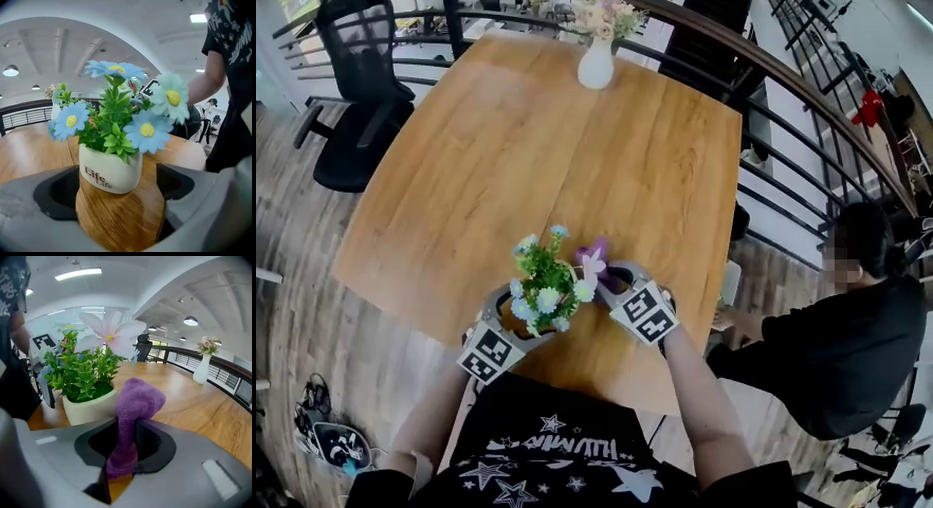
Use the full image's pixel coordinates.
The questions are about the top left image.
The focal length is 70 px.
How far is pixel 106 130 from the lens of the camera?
125mm

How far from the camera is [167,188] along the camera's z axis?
7.0cm

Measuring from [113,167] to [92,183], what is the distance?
0.217 ft

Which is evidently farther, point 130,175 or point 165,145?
point 165,145

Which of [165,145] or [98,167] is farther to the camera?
[165,145]

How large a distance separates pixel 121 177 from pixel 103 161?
3.8 centimetres

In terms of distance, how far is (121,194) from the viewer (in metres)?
0.102

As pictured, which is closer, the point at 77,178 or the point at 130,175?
the point at 77,178

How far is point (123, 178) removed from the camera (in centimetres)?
10.1

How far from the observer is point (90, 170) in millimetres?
107

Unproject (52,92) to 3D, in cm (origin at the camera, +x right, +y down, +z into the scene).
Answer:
(-50.3, -23.7, 34.3)

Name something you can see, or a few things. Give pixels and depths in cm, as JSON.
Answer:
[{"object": "white pot", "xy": [110, 172], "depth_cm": 9.8}]

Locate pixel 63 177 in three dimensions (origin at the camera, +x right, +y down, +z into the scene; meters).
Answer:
(-0.061, 0.053, 0.050)

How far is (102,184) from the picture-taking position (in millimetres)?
102

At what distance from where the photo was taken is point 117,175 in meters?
0.099

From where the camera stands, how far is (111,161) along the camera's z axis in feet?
0.323

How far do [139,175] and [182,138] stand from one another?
0.363 m
